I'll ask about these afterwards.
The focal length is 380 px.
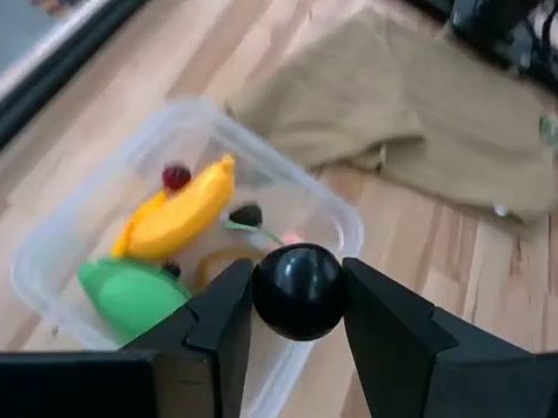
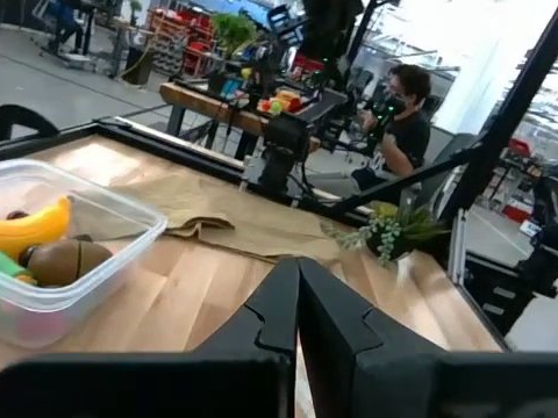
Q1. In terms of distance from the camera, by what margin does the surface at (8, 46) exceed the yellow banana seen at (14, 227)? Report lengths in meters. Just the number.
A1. 4.318

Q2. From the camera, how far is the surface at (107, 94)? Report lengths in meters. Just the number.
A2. 4.360

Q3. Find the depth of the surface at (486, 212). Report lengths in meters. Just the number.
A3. 4.761

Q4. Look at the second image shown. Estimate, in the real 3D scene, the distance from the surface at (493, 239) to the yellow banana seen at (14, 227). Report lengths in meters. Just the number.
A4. 4.381

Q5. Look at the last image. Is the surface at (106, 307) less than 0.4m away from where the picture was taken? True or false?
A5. True

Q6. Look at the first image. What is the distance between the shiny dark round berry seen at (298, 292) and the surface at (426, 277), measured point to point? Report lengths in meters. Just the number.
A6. 0.295

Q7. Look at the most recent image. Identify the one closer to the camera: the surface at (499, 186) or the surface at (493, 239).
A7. surface at (493, 239)

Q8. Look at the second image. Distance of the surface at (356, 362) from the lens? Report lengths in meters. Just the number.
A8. 0.058

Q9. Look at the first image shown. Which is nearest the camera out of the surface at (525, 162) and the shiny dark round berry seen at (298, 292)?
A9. shiny dark round berry seen at (298, 292)

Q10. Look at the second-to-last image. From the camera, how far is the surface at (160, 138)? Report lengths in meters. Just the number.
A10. 0.322

